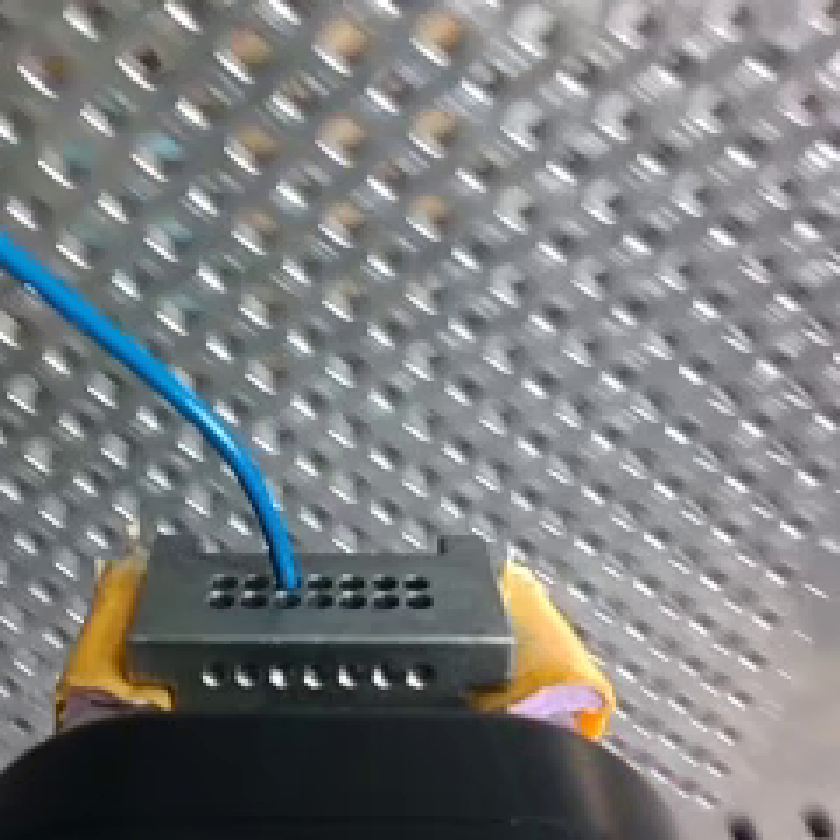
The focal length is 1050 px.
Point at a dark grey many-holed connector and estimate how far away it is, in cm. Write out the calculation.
Location: (320, 614)
Edge pixels: (127, 623), (509, 623)
Apparent span = 509 − 127 = 382 px
Real span ≈ 4.1 cm
Depth = focal length × real span / apparent span = 1050 × 4.1 / 382 = 11.3 cm
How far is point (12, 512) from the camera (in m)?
0.289
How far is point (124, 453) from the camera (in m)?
0.280
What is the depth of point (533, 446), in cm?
28.7
